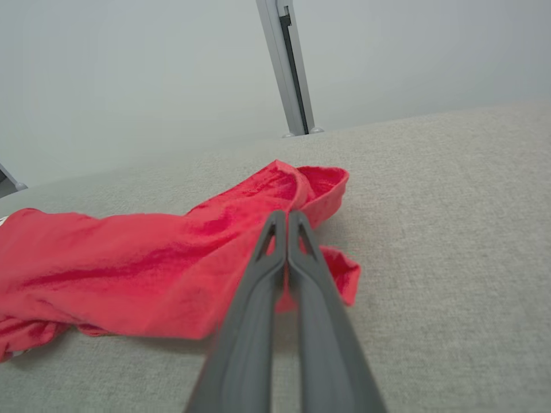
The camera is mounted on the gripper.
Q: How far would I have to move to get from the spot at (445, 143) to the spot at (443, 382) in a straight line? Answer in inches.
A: That's roughly 9.4 inches.
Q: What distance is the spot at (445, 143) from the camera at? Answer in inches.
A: 11.2 inches or so.
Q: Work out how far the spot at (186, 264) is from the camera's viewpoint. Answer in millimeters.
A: The spot at (186, 264) sits about 191 millimeters away.
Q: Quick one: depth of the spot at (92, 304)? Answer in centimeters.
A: Around 18.8 centimeters.
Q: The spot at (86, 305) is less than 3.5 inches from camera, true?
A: No.
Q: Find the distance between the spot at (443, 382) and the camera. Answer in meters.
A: I'd estimate 0.128 meters.
